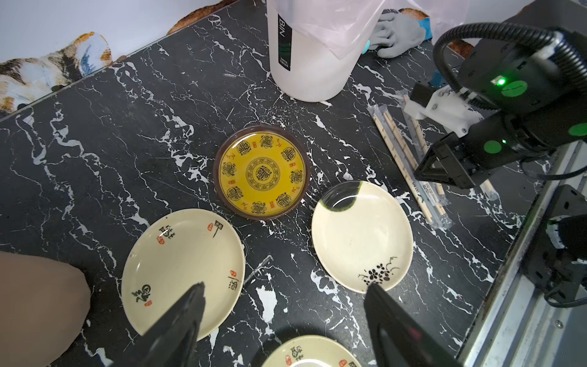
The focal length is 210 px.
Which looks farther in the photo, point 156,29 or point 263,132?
point 156,29

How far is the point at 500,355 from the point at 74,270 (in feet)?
1.812

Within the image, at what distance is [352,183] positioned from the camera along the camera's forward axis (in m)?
0.320

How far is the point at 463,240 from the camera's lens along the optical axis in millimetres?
321

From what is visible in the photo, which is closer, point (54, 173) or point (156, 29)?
point (54, 173)

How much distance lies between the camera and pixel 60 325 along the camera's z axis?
0.700ft

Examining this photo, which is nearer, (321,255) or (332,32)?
(332,32)

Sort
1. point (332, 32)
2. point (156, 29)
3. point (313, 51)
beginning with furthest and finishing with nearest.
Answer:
point (156, 29), point (313, 51), point (332, 32)

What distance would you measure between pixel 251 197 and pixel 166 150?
15.8 cm

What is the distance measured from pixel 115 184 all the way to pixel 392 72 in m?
0.540

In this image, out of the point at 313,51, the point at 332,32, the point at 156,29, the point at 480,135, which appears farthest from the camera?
the point at 156,29

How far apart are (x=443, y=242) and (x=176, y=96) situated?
1.641ft

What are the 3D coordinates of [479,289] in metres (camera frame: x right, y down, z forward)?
(0.280, 0.150, 0.298)

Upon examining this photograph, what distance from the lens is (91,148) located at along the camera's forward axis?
0.322 meters

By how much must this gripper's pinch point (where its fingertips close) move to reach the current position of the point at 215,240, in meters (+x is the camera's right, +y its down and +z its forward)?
(-0.100, 0.029, 0.188)

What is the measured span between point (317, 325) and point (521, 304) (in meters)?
0.299

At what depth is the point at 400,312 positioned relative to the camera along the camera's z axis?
0.076 meters

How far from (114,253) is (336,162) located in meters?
0.346

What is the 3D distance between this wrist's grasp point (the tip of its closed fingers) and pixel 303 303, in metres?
0.207

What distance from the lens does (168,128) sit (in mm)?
346

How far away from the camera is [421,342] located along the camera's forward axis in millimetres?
64

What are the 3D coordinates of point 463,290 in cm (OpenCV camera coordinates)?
(25.5, 15.1, 29.6)

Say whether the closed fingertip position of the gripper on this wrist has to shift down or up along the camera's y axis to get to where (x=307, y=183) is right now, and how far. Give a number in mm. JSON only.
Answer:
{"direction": "up", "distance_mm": 45}

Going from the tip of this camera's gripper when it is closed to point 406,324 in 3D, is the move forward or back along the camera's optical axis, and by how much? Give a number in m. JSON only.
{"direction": "back", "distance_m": 0.025}

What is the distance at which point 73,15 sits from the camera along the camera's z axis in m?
0.341

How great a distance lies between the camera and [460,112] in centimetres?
26.2

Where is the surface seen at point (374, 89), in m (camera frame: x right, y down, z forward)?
(0.176, -0.169, 0.413)
